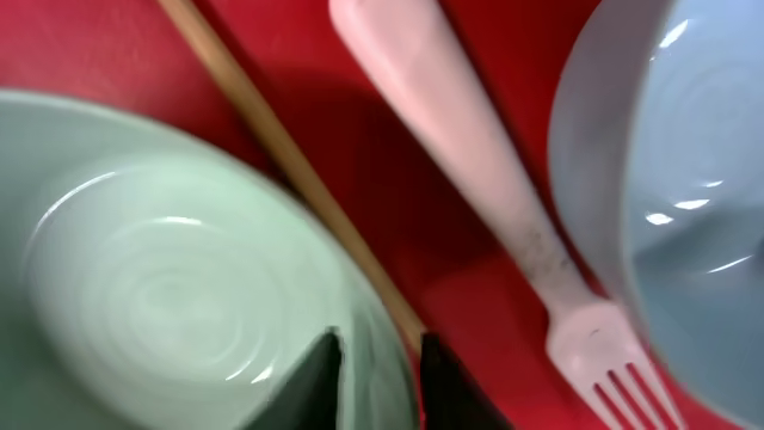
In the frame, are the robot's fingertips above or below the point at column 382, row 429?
Above.
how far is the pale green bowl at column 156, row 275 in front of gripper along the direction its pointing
0.5 inches.
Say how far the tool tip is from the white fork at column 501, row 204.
2.0 inches.
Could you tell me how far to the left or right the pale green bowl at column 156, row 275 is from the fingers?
2.3 inches to the left.
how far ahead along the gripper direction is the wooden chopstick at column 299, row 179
0.9 inches.
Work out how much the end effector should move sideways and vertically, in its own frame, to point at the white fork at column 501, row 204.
1.3 inches to the right; 1.1 inches up.
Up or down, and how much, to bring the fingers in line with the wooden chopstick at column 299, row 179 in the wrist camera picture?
1.4 inches up.
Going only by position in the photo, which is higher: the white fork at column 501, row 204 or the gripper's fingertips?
The white fork at column 501, row 204.
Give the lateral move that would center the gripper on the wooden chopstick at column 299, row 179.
0.8 inches to the left.
